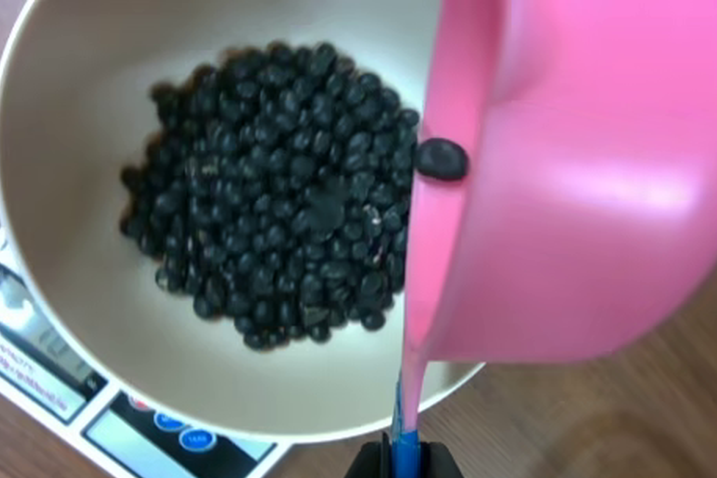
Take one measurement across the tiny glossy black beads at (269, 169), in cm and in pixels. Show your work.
Physical size ~ 12.1 cm
Edge pixels: (264, 350), (274, 43)
Size in the image = sqrt((274 - 264)**2 + (350 - 43)**2) = 307 px
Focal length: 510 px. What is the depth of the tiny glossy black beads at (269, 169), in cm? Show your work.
Distance = focal length * physical size / size in the image = 510 * 12.1 / 307 = 20.1 cm
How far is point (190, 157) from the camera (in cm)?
19.4
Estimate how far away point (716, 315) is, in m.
0.312
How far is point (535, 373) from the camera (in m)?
0.286
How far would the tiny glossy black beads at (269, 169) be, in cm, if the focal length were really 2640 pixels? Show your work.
Distance = focal length * physical size / size in the image = 2640 * 12.1 / 307 = 104.1 cm
